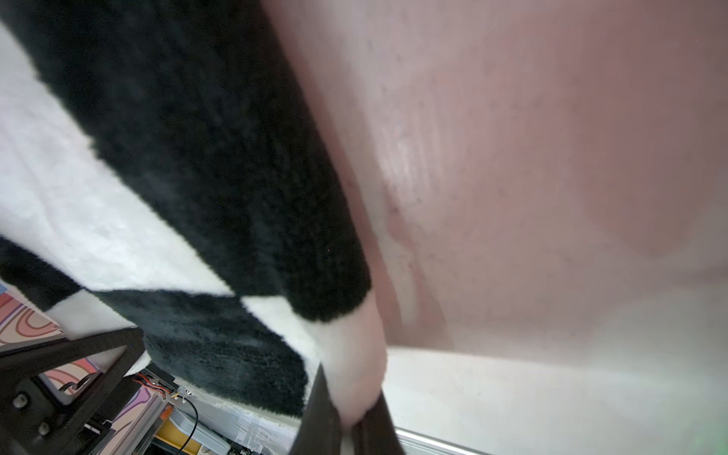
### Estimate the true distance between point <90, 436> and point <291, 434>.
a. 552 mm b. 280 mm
b. 280 mm

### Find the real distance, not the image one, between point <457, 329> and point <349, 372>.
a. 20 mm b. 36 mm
b. 36 mm

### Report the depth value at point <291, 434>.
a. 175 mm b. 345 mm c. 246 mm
b. 345 mm

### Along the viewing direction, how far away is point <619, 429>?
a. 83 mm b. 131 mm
a. 83 mm

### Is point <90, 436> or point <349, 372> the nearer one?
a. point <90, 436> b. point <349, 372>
b. point <349, 372>

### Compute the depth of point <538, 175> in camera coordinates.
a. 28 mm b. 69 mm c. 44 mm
c. 44 mm

